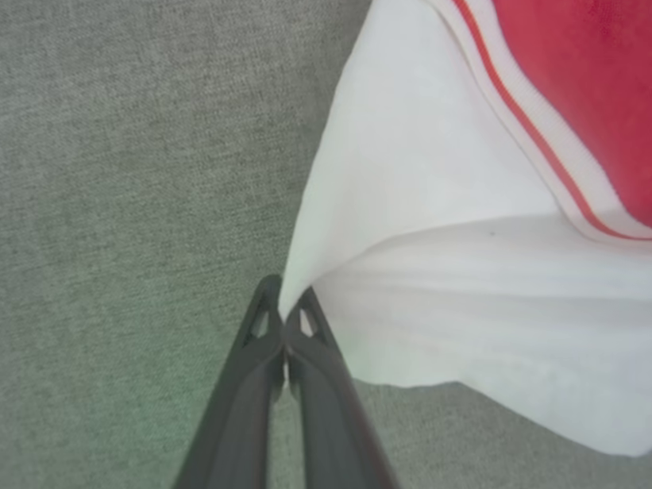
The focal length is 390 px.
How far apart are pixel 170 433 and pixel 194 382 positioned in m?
0.021

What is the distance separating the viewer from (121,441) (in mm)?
140

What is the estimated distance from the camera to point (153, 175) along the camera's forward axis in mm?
135

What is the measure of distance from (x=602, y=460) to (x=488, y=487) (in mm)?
46

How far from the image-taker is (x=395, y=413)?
0.149 metres

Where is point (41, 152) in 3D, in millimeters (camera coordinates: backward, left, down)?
(-130, 103, -33)

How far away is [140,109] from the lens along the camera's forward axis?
0.437ft

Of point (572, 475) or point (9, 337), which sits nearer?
point (9, 337)

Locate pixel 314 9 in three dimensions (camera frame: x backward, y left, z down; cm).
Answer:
(-13.9, 0.4, -8.7)

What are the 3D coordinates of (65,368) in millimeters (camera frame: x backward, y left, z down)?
(-135, 94, 45)

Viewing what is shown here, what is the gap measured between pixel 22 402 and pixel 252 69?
14.8 centimetres

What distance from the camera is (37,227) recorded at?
131mm

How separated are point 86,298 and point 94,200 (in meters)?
0.035

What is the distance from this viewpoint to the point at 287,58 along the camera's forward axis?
0.138 meters

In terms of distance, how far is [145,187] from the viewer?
13.4 centimetres

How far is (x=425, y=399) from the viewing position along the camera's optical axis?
0.150 m

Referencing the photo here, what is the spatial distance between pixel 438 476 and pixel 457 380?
0.125ft

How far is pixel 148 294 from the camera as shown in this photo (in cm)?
13.6

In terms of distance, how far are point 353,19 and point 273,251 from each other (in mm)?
91
